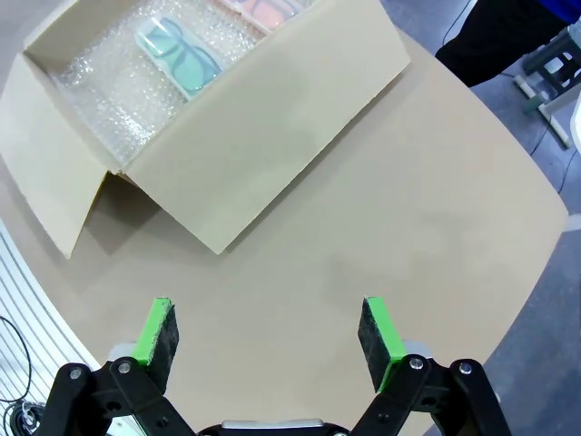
The mint-green case at (182, 55) vs the point at (194, 193), which is nearer the lens?
point at (194, 193)
Please compute the straight-line distance between the mint-green case at (182, 55) and the point at (430, 75). Measure in centimeters. No need to be exact. Number only.
32
Tell me the distance between the camera and the point at (541, 213). Measure in centimeters. No need to be exact. Number only.
37
The point at (211, 70) is how far from the camera, in centimeters? No need to be exact. Number only.
35
is the point at (342, 420) nearer to camera compared to the point at (430, 75)
Write 1 for yes and 0 for no.
1
How far is the point at (541, 213) to the point at (194, 193), in centimeters? No need to be exact. Number only.
45
